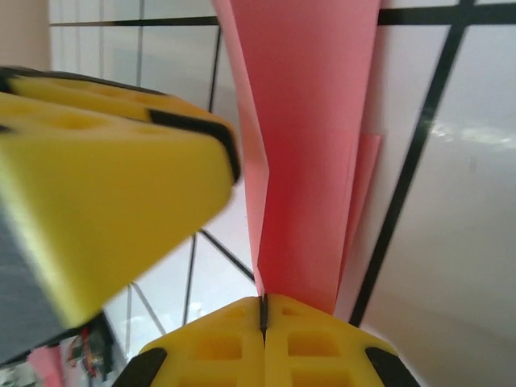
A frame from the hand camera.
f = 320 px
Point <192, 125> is 0.044 meters above the work surface.
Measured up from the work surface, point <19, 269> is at 0.081 meters.
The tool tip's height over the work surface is 0.025 meters.
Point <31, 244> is 0.079 meters above the work surface.
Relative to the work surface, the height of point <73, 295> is 0.074 meters.
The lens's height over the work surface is 0.082 meters.
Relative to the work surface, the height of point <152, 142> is 0.060 meters.
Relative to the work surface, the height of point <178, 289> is 0.000 meters.
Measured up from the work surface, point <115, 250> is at 0.067 meters.
